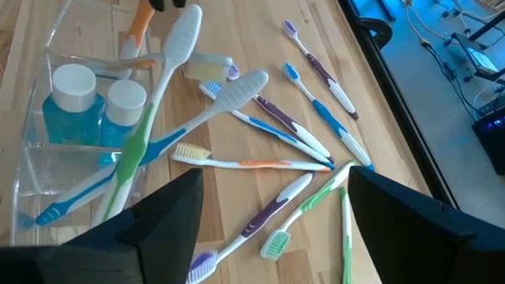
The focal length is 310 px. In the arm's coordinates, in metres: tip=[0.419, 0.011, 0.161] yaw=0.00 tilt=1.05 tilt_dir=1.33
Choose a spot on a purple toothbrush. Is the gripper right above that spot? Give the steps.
Purple toothbrush: pixel (203, 266)
Spot straight below the gripper: (181, 270)
Error right in the picture ~ 0.015 m
Error up in the picture ~ 0.003 m
Picture right, in the arm's axes = (cos(yaw), sin(yaw)) = (cos(0.00), sin(0.00)) = (1.000, 0.000)
Picture up, in the arm's axes = (-sin(yaw), cos(yaw)) = (0.000, 1.000)
Move = error right * picture right + error up * picture up = 0.015 * (1.000, 0.000) + 0.003 * (0.000, 1.000) = (0.015, 0.003) m
Goal = tip + move = (0.419, 0.011) + (0.015, 0.003) = (0.434, 0.014) m
Length of the move = sqrt(0.015**2 + 0.003**2) = 0.015 m
Lined up (within 0.02 m)? 0.015 < 0.02, so yes
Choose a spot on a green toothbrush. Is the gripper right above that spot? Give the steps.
Green toothbrush: pixel (272, 249)
Spot straight below the gripper: (181, 270)
Error right in the picture ~ 0.076 m
Error up in the picture ~ 0.023 m
Picture right, in the arm's axes = (cos(yaw), sin(yaw)) = (cos(0.00), sin(0.00)) = (1.000, 0.000)
Picture up, in the arm's axes = (-sin(yaw), cos(yaw)) = (0.000, 1.000)
Move = error right * picture right + error up * picture up = 0.076 * (1.000, 0.000) + 0.023 * (0.000, 1.000) = (0.076, 0.023) m
Goal = tip + move = (0.419, 0.011) + (0.076, 0.023) = (0.495, 0.034) m
Length of the move = sqrt(0.076**2 + 0.023**2) = 0.079 m
Lined up (within 0.02 m)? 0.079 >= 0.02, so no
